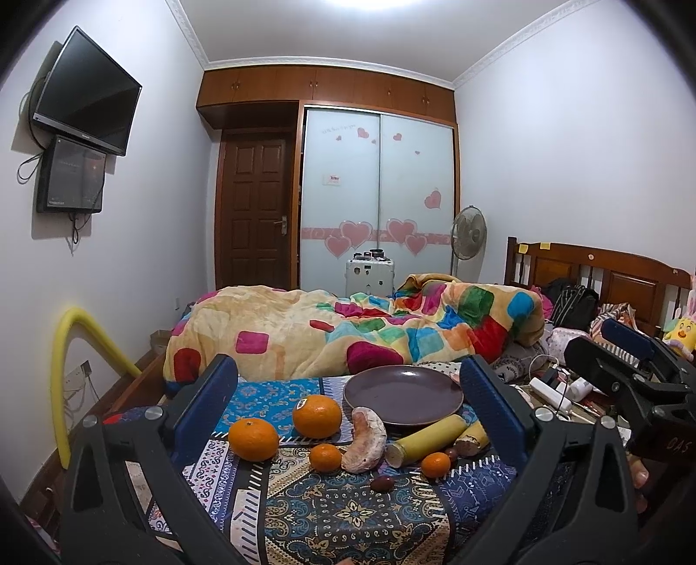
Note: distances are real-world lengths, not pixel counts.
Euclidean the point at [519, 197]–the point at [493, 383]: 6.5 ft.
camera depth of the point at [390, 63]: 6.3 ft.
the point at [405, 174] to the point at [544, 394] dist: 6.9 ft.
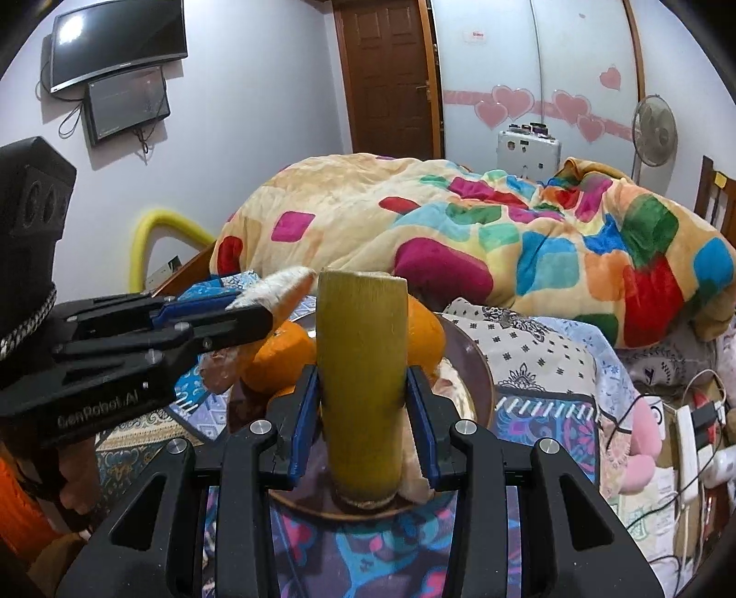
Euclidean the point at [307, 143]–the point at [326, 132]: 1.1 ft.
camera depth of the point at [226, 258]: 2.2 ft.
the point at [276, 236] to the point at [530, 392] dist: 1.8 ft.
